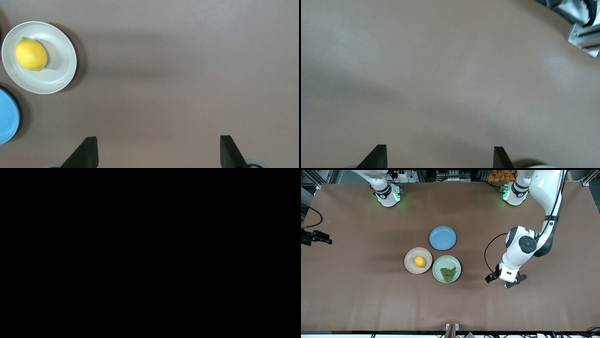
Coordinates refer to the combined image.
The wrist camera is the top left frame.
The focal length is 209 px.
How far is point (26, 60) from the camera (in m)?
0.513
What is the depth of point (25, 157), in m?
0.651
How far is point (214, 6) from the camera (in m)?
0.539
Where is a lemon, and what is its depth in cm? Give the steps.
Location: (32, 54)
Endpoints: (21, 65), (41, 44)
Apparent size = √((41 − 21)² + (65 − 44)²) = 29 px
Actual size ≈ 7.1 cm
Depth = focal length × actual size / apparent size = 209 × 7.1 / 29 = 51.2 cm
